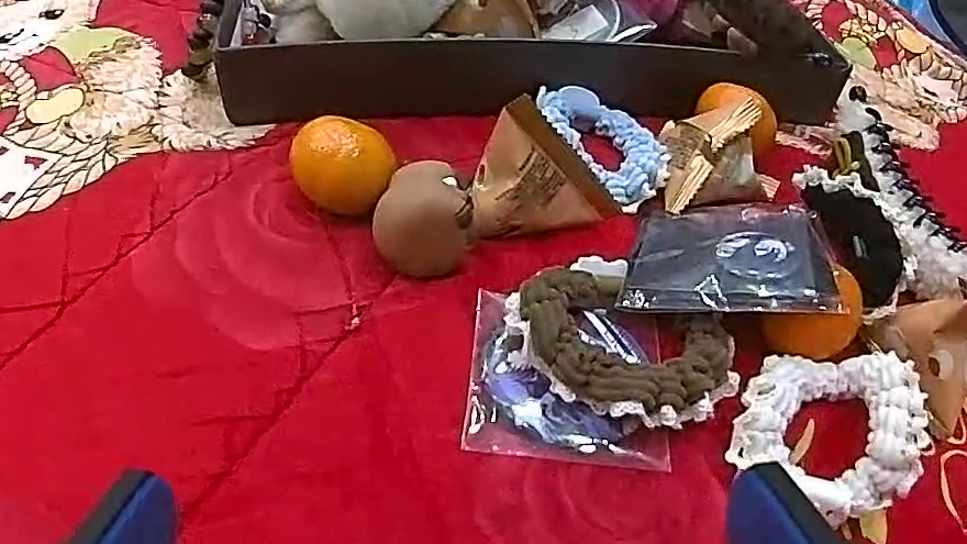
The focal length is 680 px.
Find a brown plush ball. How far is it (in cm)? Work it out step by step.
Location: (425, 212)
Edge pixels: (419, 163), (423, 278)
Span in the image = sqrt((423 - 419)**2 + (278 - 163)**2) = 115 px
True span ~ 3.9 cm
Distance from the camera = focal length * true span / span in the image = 680 * 3.9 / 115 = 23.1 cm
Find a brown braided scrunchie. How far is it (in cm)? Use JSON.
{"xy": [554, 291], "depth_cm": 20.6}
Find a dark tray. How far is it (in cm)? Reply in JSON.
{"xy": [419, 74], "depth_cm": 27.6}
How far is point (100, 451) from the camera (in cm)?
17.5
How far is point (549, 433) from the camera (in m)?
0.188
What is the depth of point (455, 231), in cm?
21.7
